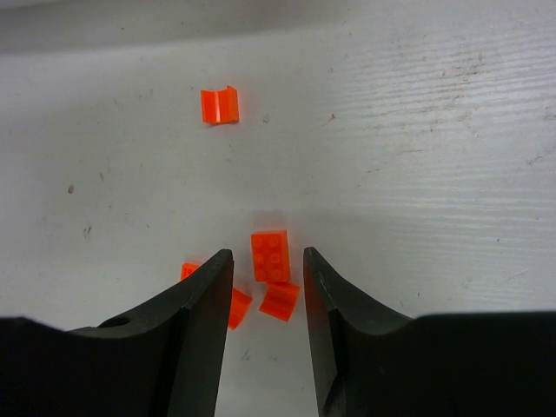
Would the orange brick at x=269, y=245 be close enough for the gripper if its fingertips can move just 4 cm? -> Yes.
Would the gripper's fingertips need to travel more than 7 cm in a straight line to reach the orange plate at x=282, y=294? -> No.
